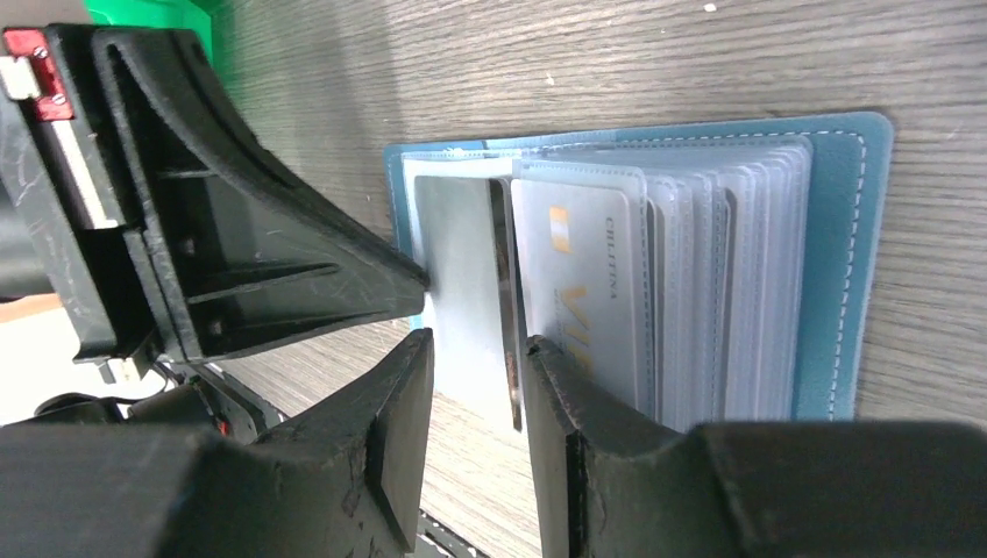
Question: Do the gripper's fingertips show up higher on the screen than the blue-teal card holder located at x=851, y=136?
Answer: Nope.

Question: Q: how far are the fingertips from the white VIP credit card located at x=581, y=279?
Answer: The gap from the gripper tips to the white VIP credit card located at x=581, y=279 is around 4.5 cm.

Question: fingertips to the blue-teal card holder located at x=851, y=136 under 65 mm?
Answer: nope

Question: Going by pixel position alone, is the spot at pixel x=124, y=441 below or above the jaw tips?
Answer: The spot at pixel x=124, y=441 appears below the jaw tips in the picture.

